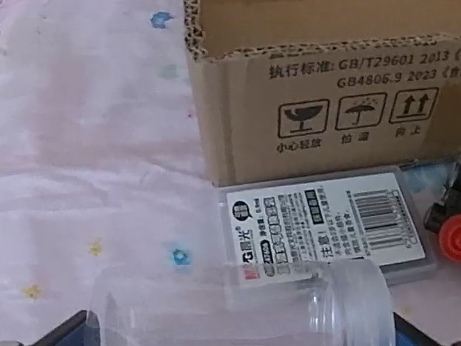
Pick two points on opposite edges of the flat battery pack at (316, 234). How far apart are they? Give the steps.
Physical size ≈ 8.4 cm
Edge pixels: (225, 246), (421, 221)
Size in pixels = √((421 - 225)² + (246 - 221)²) = 198 px
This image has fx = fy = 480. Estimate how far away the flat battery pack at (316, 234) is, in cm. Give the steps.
Distance from the camera = focal length · physical size / size in pixels = 480 · 8.4 / 198 = 20.4 cm
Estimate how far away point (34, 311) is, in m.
0.183
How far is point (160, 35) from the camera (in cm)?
28.5
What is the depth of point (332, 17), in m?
0.269
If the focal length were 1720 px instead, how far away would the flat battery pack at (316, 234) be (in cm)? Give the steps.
Distance from the camera = focal length · physical size / size in pixels = 1720 · 8.4 / 198 = 73.0 cm
